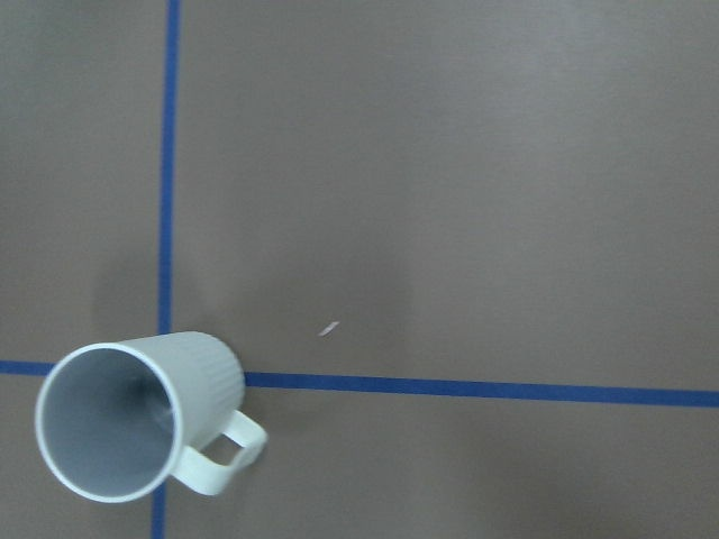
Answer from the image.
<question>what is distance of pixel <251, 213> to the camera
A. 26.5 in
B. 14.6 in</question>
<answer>B. 14.6 in</answer>
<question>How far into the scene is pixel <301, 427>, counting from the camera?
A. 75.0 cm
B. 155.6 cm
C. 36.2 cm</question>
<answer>C. 36.2 cm</answer>
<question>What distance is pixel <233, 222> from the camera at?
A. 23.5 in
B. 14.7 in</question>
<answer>B. 14.7 in</answer>
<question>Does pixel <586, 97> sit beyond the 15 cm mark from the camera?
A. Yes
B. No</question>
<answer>A. Yes</answer>
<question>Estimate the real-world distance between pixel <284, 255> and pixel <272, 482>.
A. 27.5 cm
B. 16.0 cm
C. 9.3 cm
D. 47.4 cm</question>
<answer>B. 16.0 cm</answer>
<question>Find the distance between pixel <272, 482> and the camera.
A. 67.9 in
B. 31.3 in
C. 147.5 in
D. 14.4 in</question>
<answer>D. 14.4 in</answer>
